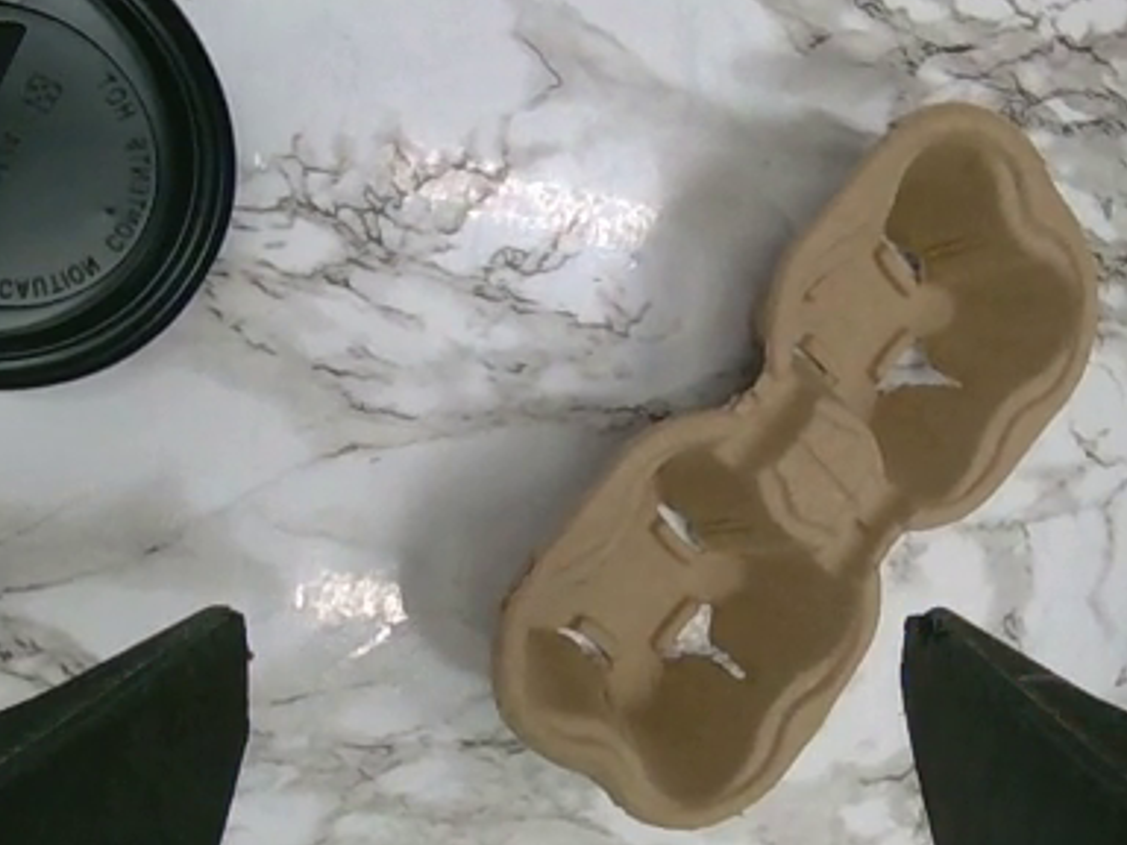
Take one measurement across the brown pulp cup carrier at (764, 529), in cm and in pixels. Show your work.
Real size: about 20.9 cm
Endpoints: (581, 769), (1044, 167)
Size in the image = sqrt((1044 - 581)^2 + (769 - 167)^2) = 759 px
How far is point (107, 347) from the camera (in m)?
0.243
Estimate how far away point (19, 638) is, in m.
0.272
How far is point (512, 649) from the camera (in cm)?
28.3
